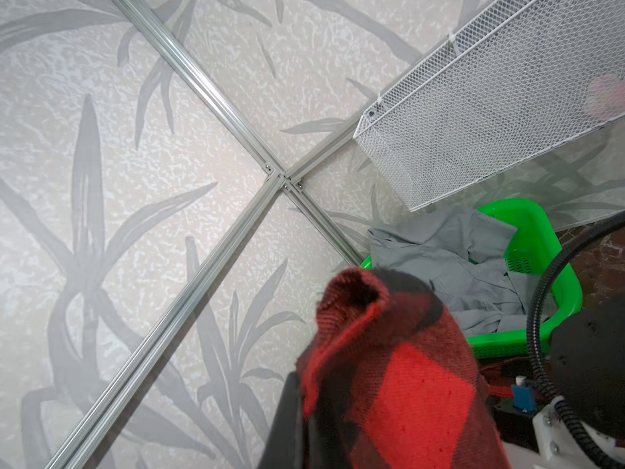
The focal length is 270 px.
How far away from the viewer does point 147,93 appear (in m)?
0.528

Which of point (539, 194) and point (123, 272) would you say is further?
point (539, 194)

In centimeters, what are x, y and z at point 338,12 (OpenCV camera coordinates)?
(4.4, -34.9, 45.2)

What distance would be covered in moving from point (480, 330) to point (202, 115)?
0.655 meters

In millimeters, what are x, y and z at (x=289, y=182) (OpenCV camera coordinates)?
(-58, -124, 685)

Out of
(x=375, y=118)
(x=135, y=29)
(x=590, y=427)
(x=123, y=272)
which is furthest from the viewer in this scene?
(x=135, y=29)

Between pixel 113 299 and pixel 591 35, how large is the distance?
27.67 inches

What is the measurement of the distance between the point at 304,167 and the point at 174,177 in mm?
281

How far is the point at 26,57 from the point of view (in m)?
0.410

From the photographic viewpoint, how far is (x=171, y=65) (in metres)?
0.580

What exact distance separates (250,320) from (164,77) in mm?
509

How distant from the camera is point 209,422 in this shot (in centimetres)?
43.6

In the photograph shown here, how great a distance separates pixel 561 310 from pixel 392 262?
1.002 ft

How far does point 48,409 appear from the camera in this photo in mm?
323

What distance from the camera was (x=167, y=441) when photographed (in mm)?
392

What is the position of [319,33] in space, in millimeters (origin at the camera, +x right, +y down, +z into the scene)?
(12, -336, 480)

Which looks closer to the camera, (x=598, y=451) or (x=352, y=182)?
(x=598, y=451)

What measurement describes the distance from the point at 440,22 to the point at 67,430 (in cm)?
73.6

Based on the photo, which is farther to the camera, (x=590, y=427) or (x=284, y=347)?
(x=284, y=347)

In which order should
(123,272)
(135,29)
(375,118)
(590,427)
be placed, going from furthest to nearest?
(135,29) → (375,118) → (123,272) → (590,427)

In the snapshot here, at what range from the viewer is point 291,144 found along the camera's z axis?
2.101ft

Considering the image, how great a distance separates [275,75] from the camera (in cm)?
55.2

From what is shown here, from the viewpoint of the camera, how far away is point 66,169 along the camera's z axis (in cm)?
40.5
